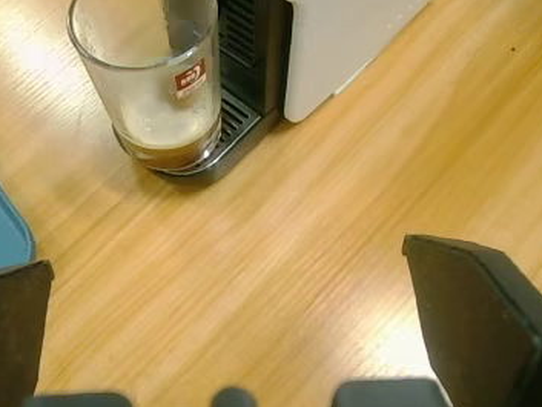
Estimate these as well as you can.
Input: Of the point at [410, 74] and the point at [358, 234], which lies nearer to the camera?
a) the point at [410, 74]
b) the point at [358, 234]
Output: b
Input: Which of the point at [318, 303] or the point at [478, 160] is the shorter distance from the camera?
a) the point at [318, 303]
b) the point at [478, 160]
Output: a
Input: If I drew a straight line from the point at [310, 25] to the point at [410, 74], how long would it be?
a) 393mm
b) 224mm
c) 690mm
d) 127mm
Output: d
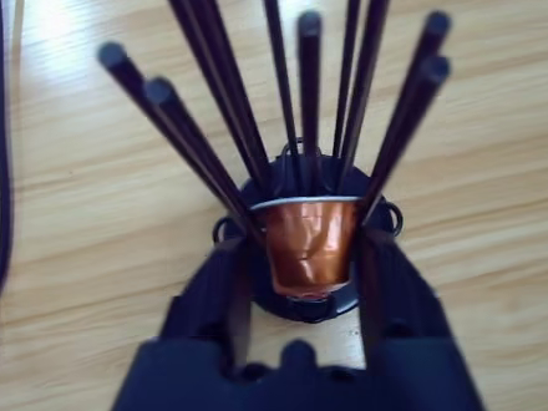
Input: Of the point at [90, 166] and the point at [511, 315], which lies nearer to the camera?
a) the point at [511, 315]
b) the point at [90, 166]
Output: a
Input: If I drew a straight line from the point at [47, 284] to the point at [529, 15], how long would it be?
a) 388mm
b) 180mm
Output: a
